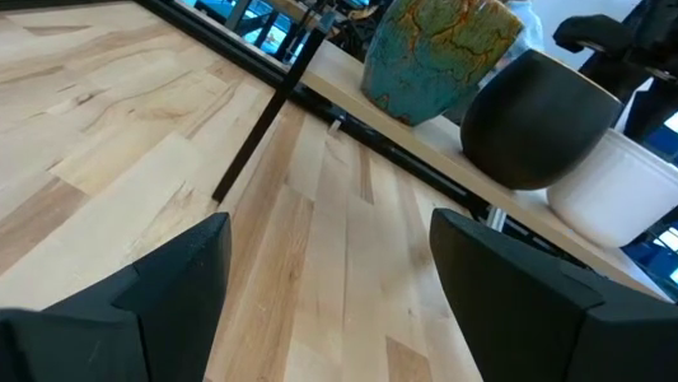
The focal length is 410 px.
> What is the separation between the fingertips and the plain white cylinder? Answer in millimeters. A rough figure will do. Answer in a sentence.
The fingertips are 385 millimeters from the plain white cylinder.
